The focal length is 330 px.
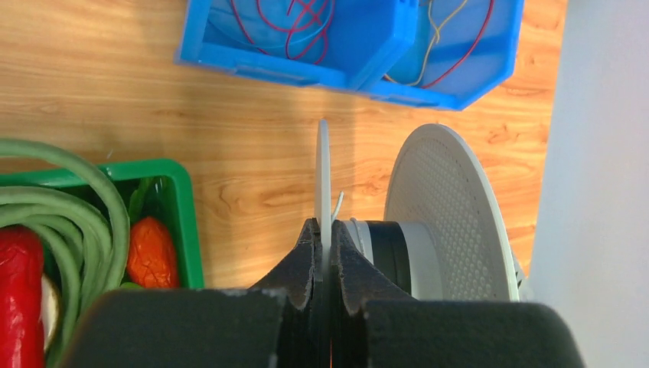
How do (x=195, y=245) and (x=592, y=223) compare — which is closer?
(x=195, y=245)

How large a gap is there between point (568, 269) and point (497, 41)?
54.5 cm

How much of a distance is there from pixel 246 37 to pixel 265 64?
59 mm

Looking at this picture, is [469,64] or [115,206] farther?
[469,64]

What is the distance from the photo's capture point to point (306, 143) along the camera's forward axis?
0.353 m

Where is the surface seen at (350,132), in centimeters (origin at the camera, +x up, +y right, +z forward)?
(6.3, 2.3, 37.9)

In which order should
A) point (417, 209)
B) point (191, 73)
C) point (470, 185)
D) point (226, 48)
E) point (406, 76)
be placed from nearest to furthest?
point (470, 185) < point (417, 209) < point (226, 48) < point (191, 73) < point (406, 76)

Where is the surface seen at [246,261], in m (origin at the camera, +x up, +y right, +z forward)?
(-0.076, -0.087, 0.338)

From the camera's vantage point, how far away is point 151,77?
26.8cm

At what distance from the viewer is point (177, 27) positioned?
10.69 inches

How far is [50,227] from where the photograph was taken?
22.3 cm

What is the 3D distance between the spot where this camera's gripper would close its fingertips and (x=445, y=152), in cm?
6.9

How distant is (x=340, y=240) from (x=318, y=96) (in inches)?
10.28

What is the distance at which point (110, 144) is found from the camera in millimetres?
261

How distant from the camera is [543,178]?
2.245 feet

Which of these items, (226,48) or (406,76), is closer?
(226,48)

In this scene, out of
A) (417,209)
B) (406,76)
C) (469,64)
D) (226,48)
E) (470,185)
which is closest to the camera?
(470,185)

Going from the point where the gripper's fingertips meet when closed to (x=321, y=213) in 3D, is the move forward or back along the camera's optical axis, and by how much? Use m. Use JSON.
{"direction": "back", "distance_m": 0.027}

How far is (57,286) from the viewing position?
229mm

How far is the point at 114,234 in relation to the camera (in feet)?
0.719

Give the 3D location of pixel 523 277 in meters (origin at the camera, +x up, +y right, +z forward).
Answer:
(-0.159, 0.339, 0.576)

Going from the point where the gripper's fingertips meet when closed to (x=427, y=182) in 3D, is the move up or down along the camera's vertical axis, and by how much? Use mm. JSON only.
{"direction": "up", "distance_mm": 20}

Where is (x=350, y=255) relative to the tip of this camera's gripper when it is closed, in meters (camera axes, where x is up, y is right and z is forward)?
(-0.003, 0.007, -0.048)

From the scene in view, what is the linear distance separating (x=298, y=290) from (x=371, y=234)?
0.108 metres

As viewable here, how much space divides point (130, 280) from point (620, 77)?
0.771 m

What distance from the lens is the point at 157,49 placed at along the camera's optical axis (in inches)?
10.50

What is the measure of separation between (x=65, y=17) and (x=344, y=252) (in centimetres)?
27.4
